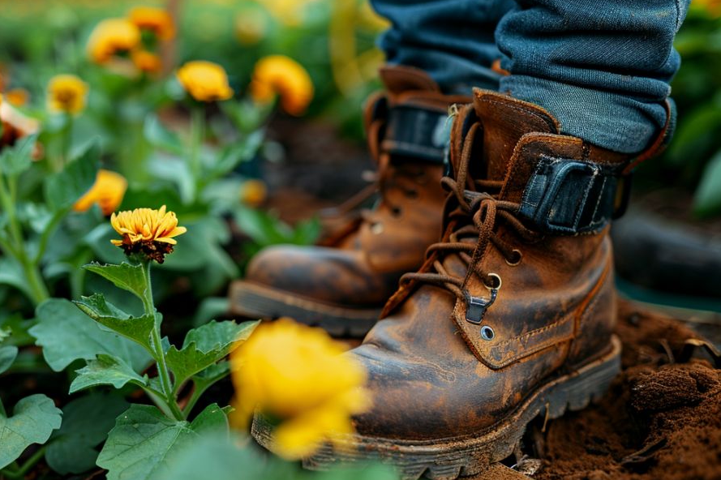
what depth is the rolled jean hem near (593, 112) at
About 69.2 centimetres.
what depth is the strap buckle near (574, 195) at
About 69.5 centimetres.
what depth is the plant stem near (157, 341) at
About 68.3 centimetres.
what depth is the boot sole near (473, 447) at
About 67.7 centimetres.
